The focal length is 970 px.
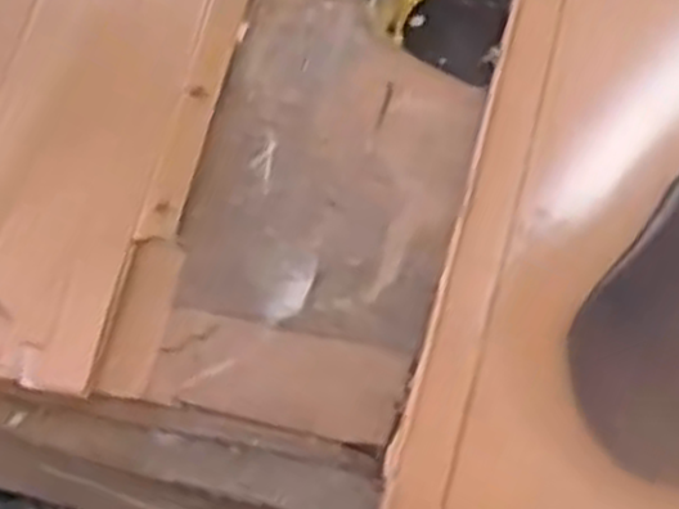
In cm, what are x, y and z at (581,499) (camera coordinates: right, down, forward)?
(17.6, 17.8, 68.6)

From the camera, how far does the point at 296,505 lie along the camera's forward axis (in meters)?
0.744

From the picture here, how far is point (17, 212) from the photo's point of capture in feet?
2.707

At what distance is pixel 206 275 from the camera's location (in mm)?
791

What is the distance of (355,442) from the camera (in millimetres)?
739

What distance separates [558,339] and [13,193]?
1.482ft

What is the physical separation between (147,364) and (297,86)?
259mm

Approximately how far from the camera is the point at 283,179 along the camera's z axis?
2.640 feet

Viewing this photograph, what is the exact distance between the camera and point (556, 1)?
82.7cm

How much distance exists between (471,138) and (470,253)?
100 millimetres

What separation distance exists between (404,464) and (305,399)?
0.099 meters

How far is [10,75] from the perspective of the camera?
863 mm

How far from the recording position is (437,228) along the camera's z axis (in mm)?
771

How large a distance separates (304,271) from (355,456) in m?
0.151

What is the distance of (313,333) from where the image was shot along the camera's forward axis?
767 millimetres

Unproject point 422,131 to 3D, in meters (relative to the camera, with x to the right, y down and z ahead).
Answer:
(0.070, -0.102, 0.797)

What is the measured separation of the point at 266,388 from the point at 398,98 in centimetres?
26.1

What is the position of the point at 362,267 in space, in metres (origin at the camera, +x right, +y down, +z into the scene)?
(0.020, 0.010, 0.775)
